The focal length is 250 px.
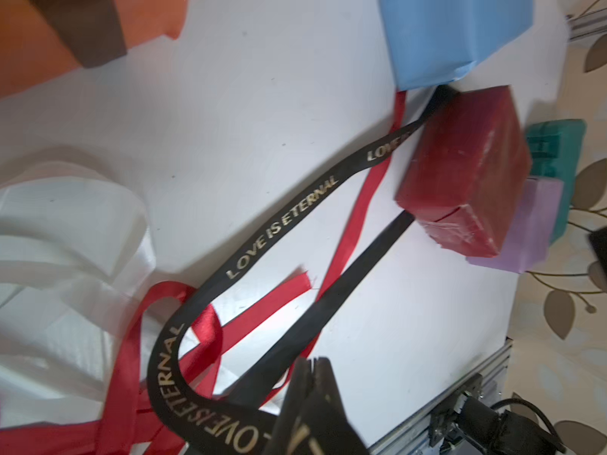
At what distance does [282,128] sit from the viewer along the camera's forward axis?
0.20 meters

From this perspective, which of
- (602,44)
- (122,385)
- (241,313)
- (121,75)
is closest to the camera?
(121,75)

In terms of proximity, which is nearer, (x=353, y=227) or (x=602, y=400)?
(x=353, y=227)

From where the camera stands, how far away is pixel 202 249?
7.25 inches

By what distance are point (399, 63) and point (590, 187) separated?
25.55 inches

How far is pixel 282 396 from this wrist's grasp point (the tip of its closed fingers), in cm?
17.7

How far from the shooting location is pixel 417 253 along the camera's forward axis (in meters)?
0.34

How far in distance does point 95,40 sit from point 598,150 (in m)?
0.87

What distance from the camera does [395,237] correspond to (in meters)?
0.30

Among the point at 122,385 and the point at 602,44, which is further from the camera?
the point at 602,44

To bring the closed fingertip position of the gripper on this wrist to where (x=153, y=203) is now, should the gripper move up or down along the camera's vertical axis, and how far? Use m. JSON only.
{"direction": "up", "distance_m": 0.065}

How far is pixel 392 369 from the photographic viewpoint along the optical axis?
0.35 metres

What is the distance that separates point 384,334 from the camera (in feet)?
1.07

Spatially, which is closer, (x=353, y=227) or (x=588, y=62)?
(x=353, y=227)

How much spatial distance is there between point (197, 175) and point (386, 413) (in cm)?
39.1

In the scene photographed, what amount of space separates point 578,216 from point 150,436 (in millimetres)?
865

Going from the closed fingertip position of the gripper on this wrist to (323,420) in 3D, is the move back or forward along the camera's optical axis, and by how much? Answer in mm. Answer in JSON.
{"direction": "back", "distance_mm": 31}

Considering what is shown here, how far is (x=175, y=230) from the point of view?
0.566 ft

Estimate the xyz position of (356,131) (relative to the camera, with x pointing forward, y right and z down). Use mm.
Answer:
(243, 52, -87)

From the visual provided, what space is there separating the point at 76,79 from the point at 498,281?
69.1 centimetres

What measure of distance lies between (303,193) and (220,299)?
0.338 ft

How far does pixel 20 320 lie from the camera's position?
138 millimetres

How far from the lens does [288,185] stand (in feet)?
0.70

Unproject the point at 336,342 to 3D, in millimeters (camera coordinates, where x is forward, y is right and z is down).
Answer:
(279, 37, 119)

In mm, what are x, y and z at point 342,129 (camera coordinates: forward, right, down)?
(234, 37, -85)

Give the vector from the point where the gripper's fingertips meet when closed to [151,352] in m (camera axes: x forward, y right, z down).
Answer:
(0.065, -0.097, 0.022)

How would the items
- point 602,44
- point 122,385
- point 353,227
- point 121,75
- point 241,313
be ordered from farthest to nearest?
1. point 602,44
2. point 353,227
3. point 241,313
4. point 122,385
5. point 121,75
